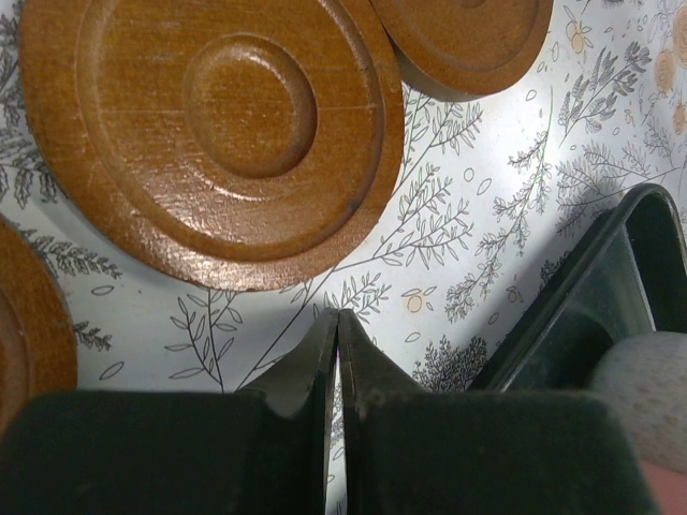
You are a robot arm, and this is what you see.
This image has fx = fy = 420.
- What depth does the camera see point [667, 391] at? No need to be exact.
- roughly 20 centimetres
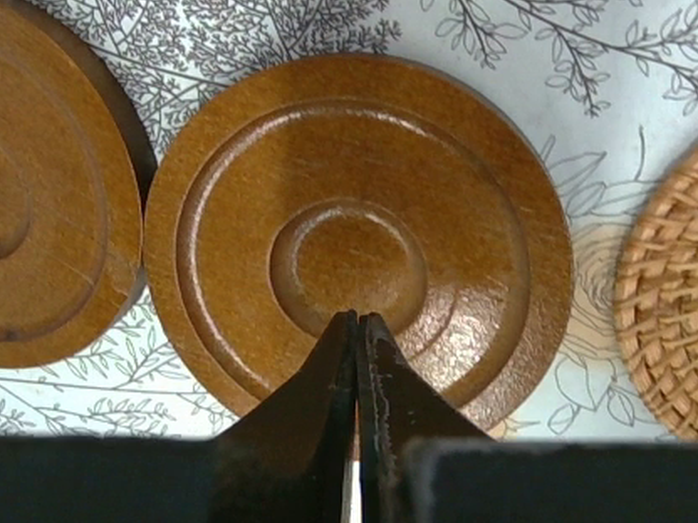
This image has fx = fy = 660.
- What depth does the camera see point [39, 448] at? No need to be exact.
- roughly 3 centimetres
